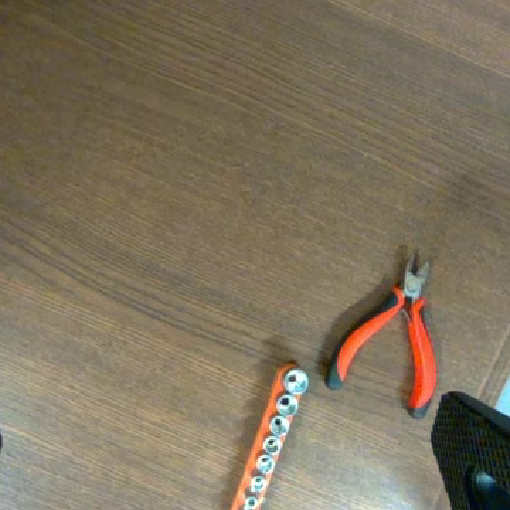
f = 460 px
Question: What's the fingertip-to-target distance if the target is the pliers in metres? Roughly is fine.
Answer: 0.26 meters

